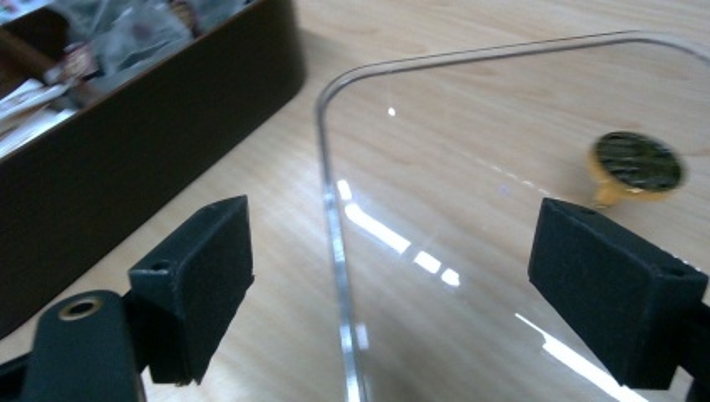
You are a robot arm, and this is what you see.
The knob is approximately 1.3 inches in width.
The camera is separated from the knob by 5.6 inches.
